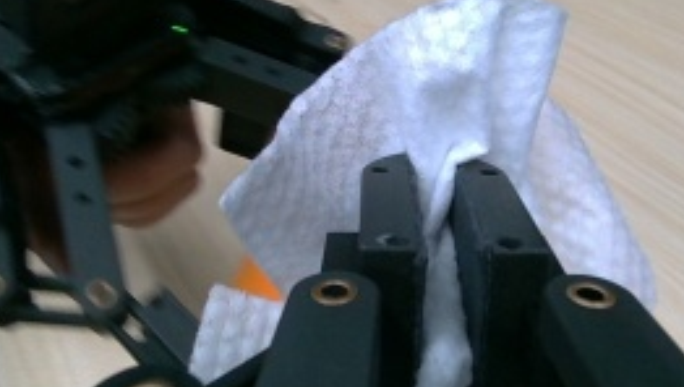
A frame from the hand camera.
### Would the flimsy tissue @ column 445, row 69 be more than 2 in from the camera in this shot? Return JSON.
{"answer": true}

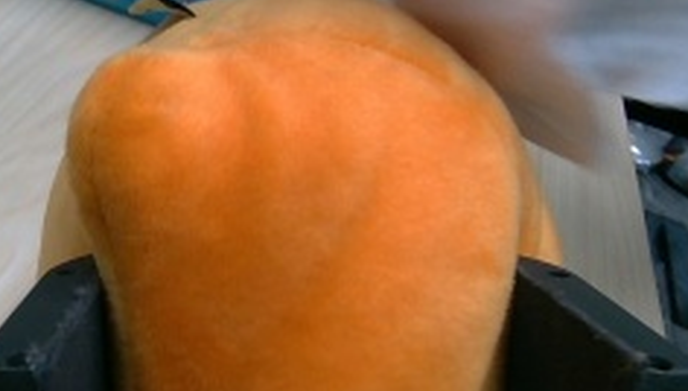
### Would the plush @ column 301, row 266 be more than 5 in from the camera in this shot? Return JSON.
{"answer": false}

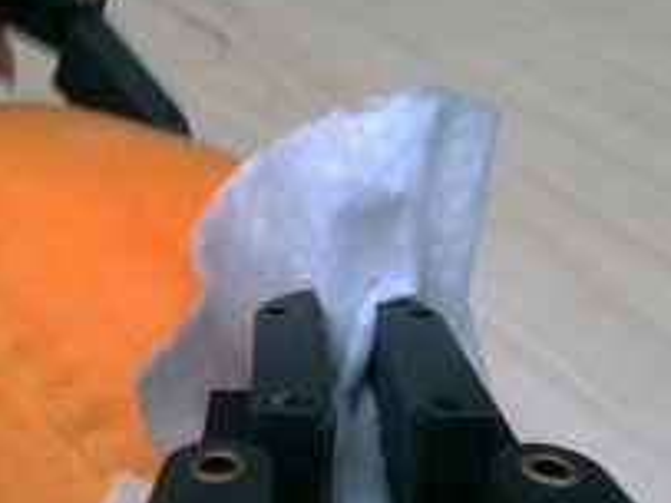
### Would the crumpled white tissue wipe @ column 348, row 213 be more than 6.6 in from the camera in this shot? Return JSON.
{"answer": false}

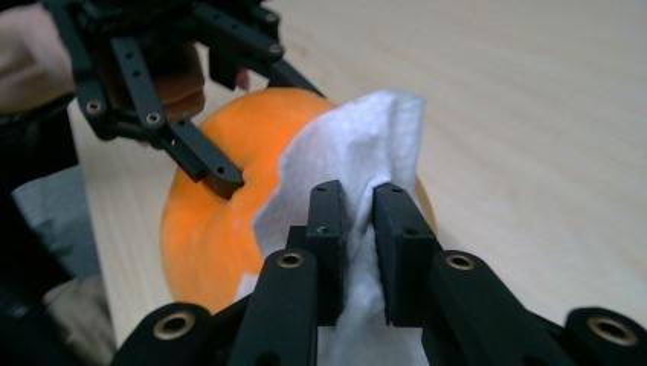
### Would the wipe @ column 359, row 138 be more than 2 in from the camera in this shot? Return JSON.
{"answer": true}

